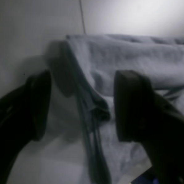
[INFO] measured distance the layered hem located at (90,112) to the spot at (169,57) (cm): 15.6
[INFO] sensor-to-spot at (161,149) distance (cm): 7.7
[INFO] the layered hem located at (90,112) depth from viewpoint (cm): 18.4
[INFO] nearer of the spot at (8,76) and the spot at (124,180): spot at (8,76)
[INFO] foreground pick, the spot at (169,57) vs the spot at (158,173): spot at (158,173)
[INFO] estimated depth of the spot at (18,174) (cm): 14.6
[INFO] camera depth of the spot at (140,5) (cm): 24.4
[INFO] Distance (the spot at (158,173), the spot at (124,180)) (cm): 17.3
